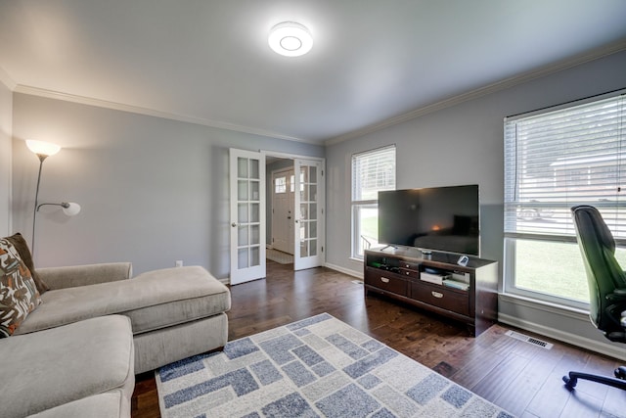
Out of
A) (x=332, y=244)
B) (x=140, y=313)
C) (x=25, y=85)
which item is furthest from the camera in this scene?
(x=332, y=244)

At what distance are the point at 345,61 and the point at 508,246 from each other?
2.35 m

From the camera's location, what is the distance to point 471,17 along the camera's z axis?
1643mm

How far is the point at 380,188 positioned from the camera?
385 centimetres

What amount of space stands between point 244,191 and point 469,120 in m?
3.12

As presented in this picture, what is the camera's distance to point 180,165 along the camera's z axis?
11.4 ft

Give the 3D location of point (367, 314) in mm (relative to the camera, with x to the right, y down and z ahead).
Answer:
(580, 1128, 2703)

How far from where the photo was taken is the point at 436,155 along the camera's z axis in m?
3.09

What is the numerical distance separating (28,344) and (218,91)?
2453 mm

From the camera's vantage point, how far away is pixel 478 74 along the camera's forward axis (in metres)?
2.36

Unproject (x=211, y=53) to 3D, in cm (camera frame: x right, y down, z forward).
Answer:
(-81, -125, 203)

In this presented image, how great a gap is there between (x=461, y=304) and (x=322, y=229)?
281 cm

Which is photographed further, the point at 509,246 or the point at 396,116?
the point at 396,116

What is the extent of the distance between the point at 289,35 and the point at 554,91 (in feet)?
7.69

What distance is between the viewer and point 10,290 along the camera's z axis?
4.69 feet

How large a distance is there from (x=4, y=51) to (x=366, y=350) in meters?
3.75

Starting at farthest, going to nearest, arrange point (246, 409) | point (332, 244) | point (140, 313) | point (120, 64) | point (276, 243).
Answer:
point (276, 243) → point (332, 244) → point (120, 64) → point (140, 313) → point (246, 409)

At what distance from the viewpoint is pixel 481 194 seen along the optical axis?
2.67 metres

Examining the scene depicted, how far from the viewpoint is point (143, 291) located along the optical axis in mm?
1848

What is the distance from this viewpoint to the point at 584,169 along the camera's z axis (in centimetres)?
210

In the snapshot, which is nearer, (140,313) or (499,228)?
(140,313)

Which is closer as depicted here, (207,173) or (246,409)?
(246,409)

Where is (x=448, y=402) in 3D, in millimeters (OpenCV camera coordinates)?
(797, 1139, 1488)
